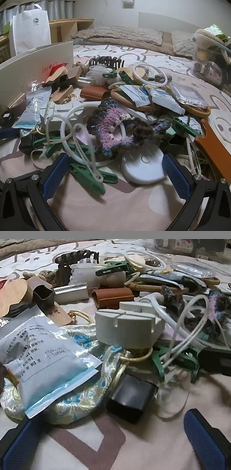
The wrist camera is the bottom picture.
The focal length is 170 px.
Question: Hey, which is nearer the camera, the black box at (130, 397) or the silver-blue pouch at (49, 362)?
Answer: black box

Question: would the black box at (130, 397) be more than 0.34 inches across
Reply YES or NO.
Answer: YES.

